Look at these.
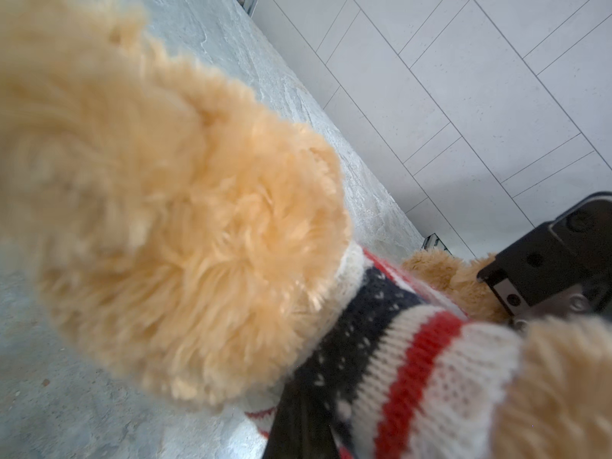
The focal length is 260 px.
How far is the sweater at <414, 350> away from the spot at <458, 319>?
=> 0.015 m
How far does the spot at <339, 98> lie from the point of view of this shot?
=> 0.662 m
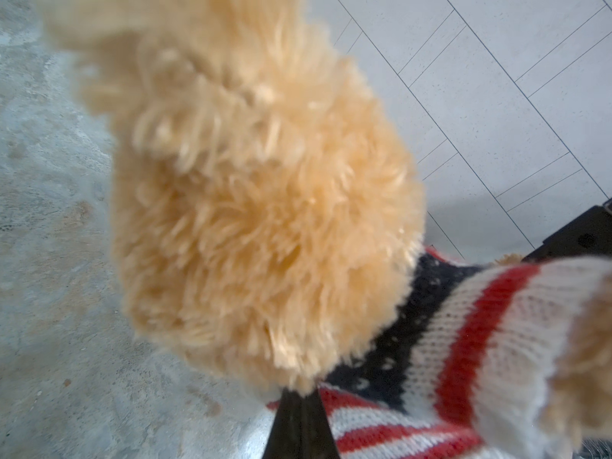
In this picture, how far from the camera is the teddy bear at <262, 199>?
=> 0.055 m
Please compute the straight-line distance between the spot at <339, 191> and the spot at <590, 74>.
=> 0.675 m
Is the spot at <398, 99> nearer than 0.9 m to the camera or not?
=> yes
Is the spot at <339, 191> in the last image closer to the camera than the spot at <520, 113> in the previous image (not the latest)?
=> yes
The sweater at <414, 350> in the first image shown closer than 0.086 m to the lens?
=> yes
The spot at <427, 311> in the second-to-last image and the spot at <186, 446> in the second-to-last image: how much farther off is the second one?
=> 0.106 m
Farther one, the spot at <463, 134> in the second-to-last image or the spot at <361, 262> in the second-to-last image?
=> the spot at <463, 134> in the second-to-last image
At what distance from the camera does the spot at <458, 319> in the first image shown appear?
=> 0.067 m
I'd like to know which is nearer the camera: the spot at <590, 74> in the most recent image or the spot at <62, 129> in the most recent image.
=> the spot at <62, 129> in the most recent image
